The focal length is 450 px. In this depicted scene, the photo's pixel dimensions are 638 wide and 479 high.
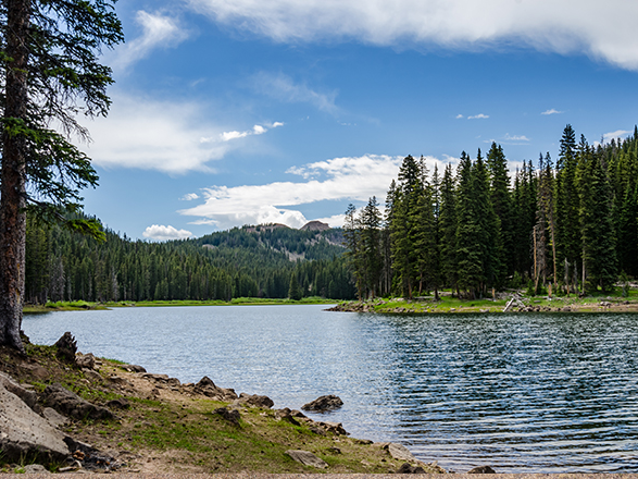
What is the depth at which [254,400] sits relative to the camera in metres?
16.1

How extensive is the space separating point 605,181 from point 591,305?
20.5 metres

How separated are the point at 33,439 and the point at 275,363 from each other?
21112 millimetres

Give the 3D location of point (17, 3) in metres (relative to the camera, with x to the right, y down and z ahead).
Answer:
(-8.48, -6.64, 12.96)

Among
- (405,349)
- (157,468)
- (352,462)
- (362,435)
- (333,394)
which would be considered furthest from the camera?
(405,349)

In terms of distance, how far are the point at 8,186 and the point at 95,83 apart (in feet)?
12.9

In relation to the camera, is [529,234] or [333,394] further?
[529,234]

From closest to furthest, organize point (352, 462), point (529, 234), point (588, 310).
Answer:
point (352, 462) < point (588, 310) < point (529, 234)

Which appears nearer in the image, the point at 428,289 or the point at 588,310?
the point at 588,310

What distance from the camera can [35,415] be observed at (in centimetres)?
831

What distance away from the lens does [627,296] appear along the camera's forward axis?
196ft

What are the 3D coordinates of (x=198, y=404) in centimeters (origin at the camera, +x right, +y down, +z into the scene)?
(-355, 485, 1338)

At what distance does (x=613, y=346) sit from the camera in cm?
2794

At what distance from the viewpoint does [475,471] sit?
31.8 ft

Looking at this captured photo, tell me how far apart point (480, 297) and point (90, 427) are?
66.0 meters

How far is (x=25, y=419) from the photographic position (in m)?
7.88

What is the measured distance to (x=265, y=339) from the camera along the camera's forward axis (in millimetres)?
41875

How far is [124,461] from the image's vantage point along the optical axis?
7745 millimetres

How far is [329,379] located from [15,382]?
1551cm

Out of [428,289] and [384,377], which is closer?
[384,377]

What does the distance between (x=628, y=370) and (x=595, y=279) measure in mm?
47194

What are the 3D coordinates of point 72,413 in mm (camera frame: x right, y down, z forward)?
(-5034, 3541, 9349)

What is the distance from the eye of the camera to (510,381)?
66.5ft
